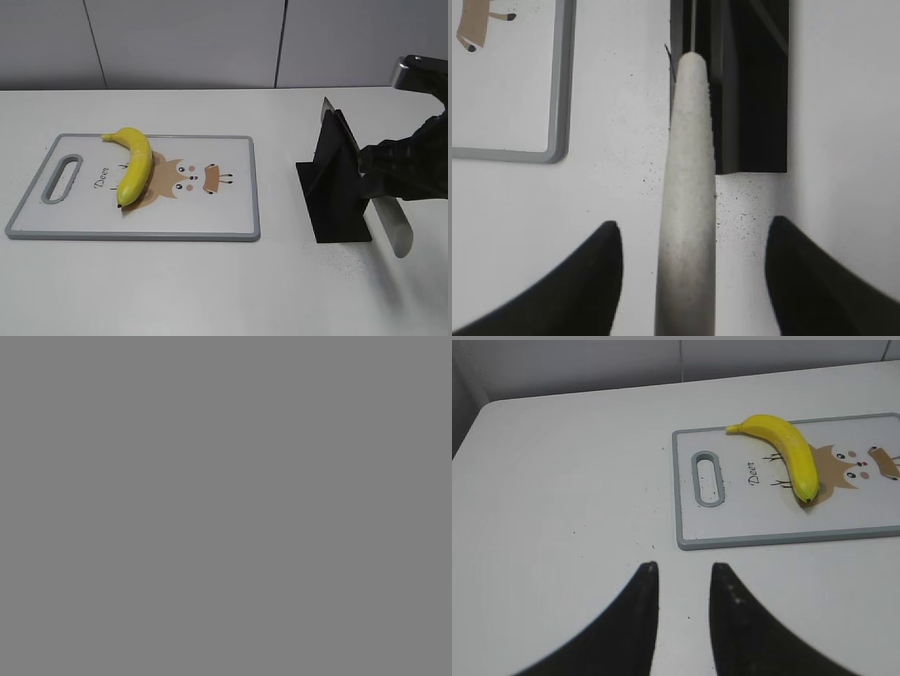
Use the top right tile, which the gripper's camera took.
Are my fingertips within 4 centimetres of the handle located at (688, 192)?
yep
